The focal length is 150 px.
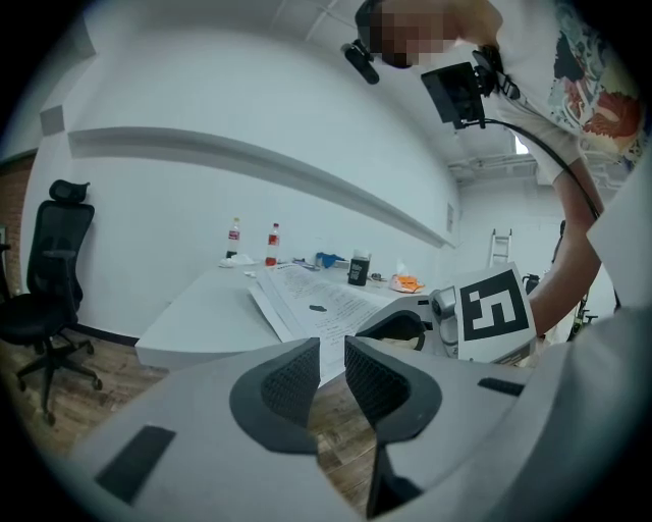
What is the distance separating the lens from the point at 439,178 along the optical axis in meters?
2.180

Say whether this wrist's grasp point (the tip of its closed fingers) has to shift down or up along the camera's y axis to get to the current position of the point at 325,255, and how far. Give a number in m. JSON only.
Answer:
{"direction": "up", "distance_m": 0.099}

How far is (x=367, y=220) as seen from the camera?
5.129 feet

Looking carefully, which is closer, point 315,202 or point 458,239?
point 315,202

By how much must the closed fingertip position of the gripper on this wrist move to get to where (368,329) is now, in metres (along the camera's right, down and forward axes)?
(0.045, 0.046, 0.099)

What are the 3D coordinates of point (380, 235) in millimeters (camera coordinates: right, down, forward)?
(554, -295, 1690)

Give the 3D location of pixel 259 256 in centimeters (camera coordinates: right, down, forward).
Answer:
(-52.4, -3.3, 105.9)

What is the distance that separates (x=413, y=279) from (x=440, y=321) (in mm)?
639

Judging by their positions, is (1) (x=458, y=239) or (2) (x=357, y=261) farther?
(1) (x=458, y=239)

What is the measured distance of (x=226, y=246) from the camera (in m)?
0.931

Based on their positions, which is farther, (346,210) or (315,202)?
(346,210)

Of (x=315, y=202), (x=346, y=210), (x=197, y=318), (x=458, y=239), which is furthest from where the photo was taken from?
(x=458, y=239)

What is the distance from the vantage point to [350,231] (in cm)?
146.7

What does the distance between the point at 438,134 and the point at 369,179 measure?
190.6cm

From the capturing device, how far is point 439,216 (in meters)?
2.233

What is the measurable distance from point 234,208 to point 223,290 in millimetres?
869

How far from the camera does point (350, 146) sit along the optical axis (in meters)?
1.198

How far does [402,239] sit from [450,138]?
1.983 metres

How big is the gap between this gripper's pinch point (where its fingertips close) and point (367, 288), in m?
0.551

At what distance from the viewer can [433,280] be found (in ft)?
8.591

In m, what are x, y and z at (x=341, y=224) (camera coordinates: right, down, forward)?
(0.095, -0.335, 1.400)

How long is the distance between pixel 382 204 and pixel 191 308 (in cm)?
170.8

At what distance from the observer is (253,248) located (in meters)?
1.030

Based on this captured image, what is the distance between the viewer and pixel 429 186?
1977mm

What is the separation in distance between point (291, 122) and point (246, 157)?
0.429 meters

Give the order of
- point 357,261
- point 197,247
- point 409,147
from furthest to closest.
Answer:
1. point 409,147
2. point 197,247
3. point 357,261

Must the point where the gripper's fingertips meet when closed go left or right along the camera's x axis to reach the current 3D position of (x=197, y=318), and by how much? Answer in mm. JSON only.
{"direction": "left", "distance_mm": 191}
